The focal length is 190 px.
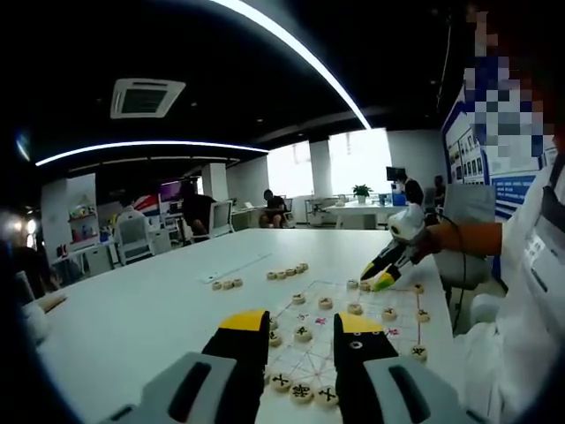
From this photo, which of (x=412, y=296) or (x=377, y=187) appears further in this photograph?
(x=377, y=187)

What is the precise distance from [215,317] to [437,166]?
498.0 centimetres

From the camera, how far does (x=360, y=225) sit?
287.2 cm

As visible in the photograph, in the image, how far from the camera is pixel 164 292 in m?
0.40

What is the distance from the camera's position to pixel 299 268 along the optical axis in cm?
50.8

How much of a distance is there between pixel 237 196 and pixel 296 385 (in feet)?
22.89

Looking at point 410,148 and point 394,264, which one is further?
point 410,148

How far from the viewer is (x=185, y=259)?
2.316ft

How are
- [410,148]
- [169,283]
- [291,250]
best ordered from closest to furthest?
[169,283]
[291,250]
[410,148]

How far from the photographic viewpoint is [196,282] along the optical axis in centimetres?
47.8

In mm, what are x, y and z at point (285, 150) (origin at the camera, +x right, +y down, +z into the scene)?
(-333, -2438, 5493)

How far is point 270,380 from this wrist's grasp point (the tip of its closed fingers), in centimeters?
13.6

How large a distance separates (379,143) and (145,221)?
5.05m

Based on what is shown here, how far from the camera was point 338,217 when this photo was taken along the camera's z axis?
254.2cm

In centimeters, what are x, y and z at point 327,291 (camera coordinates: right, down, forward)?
(7.0, 13.8, 39.2)

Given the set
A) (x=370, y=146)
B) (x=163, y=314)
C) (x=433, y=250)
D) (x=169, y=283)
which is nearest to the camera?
(x=163, y=314)

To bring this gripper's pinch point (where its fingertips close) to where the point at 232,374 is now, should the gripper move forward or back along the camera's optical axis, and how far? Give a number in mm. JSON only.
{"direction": "back", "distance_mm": 74}

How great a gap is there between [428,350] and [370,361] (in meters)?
0.22

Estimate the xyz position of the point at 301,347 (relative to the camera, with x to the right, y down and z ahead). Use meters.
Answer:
(0.008, 0.172, 0.231)

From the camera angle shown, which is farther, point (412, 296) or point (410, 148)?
point (410, 148)

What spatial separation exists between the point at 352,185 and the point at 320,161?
1.16 meters

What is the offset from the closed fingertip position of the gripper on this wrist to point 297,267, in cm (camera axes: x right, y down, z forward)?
(0.7, 5.7, 39.0)

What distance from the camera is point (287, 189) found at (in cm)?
562.1

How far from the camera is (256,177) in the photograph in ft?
20.20

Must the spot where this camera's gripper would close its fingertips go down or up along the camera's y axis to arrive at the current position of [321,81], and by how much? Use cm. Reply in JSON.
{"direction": "up", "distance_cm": 249.1}

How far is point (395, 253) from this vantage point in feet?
1.27

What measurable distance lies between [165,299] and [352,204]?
8.963ft
